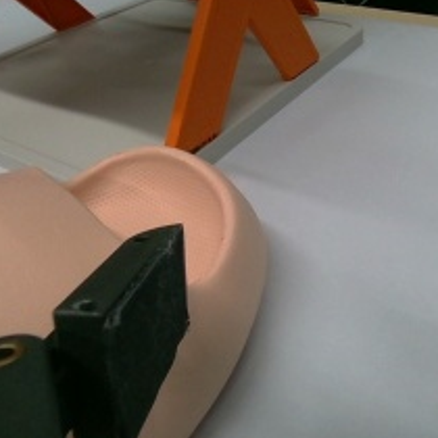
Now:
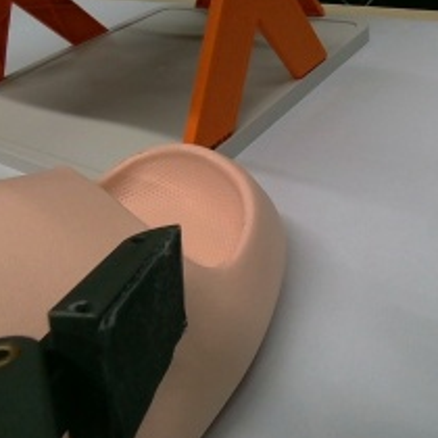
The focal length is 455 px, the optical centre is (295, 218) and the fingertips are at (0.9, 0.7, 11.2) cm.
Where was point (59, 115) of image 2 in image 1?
[38, 106]
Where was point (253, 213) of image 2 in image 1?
[233, 222]
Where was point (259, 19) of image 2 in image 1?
[250, 16]
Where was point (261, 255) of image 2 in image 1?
[242, 267]
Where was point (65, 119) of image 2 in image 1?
[44, 111]
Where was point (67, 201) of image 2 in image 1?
[33, 208]
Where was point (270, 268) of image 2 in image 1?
[250, 281]
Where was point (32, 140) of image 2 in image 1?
[7, 131]
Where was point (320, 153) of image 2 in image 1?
[307, 159]
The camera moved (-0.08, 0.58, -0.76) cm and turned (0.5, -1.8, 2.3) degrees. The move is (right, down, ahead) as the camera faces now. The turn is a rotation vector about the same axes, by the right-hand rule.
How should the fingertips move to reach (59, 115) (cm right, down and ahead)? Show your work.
Same point in image 1: (38, 106)
Lens distortion: small
Corrected for the turn = (38, 106) rotated by (-0.5, 1.8, -2.3) degrees = (53, 122)
Disparity in y = 122 - 115 = 7 px, too small to triangulate
Estimated depth ≈ 30.4 cm
Right of the camera ≈ -15.9 cm
Down from the camera ≈ -7.0 cm
Offset = (right, down, depth) - fingertips = (-15.9, -7.0, 30.4) - (0.9, 0.7, 11.2) = (-16.8, -7.7, 19.2) cm
If I closed now, would that point be between the fingertips? no
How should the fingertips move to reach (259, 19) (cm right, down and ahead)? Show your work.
Same point in image 1: (250, 16)
Lens distortion: small
Corrected for the turn = (250, 16) rotated by (-0.5, 1.8, -2.3) degrees = (257, 23)
Disparity in y = 23 - 19 = 4 px, too small to triangulate
Estimated depth ≈ 24.2 cm
Right of the camera = (x - centre x) · depth / focal length = (259 - 295) · 24.2 / 455 = -1.9 cm
Down from the camera = (y - centre y) · depth / focal length = (19 - 218) · 24.2 / 455 = -10.6 cm
Offset = (right, down, depth) - fingertips = (-1.9, -10.6, 24.2) - (0.9, 0.7, 11.2) = (-2.8, -11.3, 13.0) cm
If I closed now, would that point be between the fingertips? no
